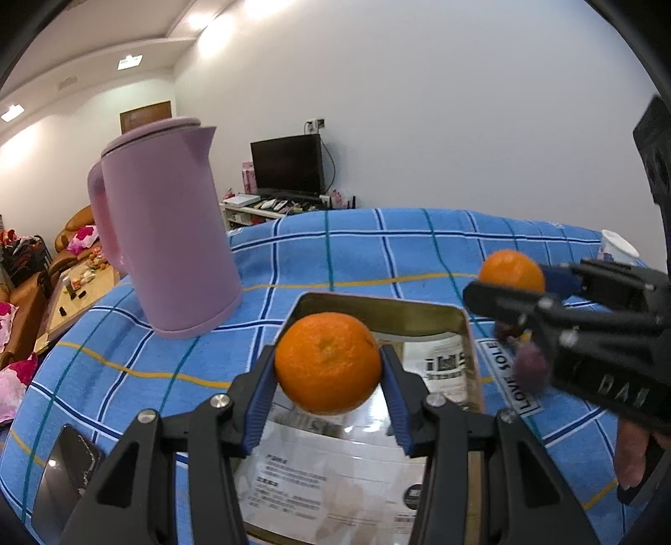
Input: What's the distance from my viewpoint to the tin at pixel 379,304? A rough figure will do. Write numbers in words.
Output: Twenty-two centimetres.
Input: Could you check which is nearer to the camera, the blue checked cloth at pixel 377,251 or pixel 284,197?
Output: The blue checked cloth at pixel 377,251.
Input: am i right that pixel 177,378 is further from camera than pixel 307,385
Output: Yes.
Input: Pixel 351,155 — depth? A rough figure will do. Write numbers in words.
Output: One hundred fifty-four centimetres.
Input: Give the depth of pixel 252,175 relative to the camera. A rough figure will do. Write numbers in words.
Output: Two hundred thirteen centimetres.
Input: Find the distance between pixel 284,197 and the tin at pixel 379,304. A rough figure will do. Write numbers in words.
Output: One hundred eighty-nine centimetres.
